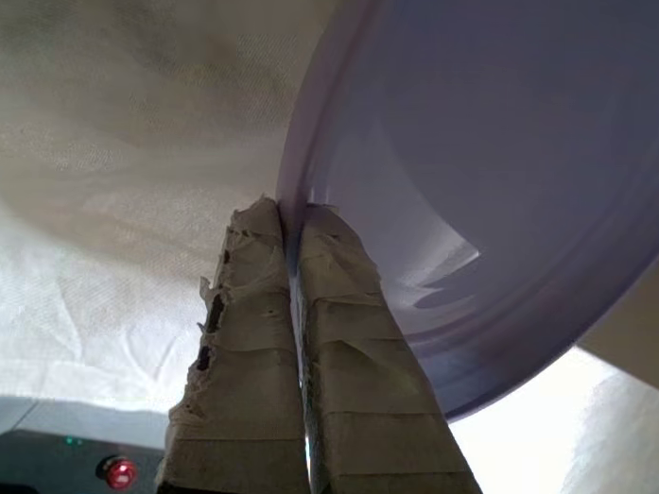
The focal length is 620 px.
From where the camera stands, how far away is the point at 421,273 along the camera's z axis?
0.704 feet

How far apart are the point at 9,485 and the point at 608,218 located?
18.35 inches

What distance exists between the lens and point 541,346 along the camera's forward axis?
0.242 meters

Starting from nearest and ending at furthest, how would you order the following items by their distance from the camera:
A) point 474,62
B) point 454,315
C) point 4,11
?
point 4,11
point 474,62
point 454,315

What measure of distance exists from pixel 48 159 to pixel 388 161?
4.15 inches

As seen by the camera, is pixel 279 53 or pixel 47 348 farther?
pixel 47 348

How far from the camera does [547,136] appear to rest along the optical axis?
0.726 ft

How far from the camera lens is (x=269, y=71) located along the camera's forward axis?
7.39 inches

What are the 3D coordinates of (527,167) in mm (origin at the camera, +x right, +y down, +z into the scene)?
(66, -27, 223)

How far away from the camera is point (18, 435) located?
433mm

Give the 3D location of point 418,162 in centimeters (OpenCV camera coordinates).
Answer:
(2.6, -2.5, 19.1)

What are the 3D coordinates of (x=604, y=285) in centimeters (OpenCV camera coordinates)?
(10.3, 1.5, 25.2)

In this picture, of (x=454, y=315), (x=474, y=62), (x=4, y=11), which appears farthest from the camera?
(x=454, y=315)

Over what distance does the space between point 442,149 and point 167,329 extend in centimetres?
16.0

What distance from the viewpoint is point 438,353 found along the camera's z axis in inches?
8.89

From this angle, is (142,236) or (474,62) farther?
(142,236)

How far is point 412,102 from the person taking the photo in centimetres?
17.7

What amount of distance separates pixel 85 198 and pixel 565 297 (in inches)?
7.20

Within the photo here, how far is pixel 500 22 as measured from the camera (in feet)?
0.595

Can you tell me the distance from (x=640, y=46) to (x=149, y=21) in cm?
16.0

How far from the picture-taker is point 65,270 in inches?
9.24

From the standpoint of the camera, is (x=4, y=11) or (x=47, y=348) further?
(x=47, y=348)

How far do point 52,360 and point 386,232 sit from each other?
15.8 cm
